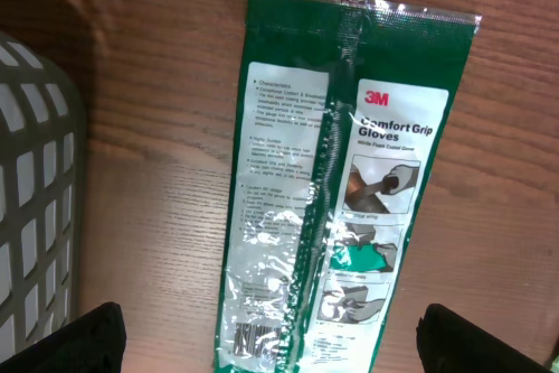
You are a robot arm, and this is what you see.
Straight-line range from the fingertips to the packet at (x=353, y=62): 18.3 cm.
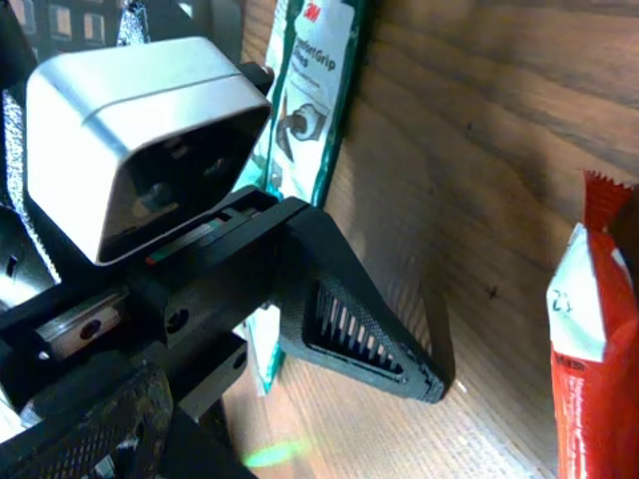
Straight-line range from the fingertips to the packet at (x=595, y=325): 4.8 cm.
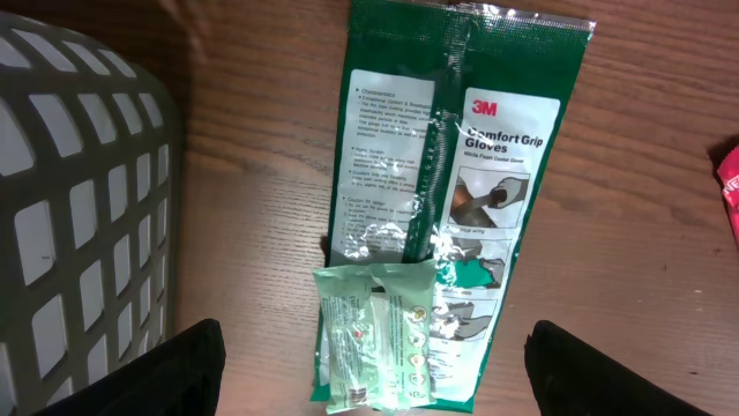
Straight-line range from the fingertips to the barcode: 21.0 cm.
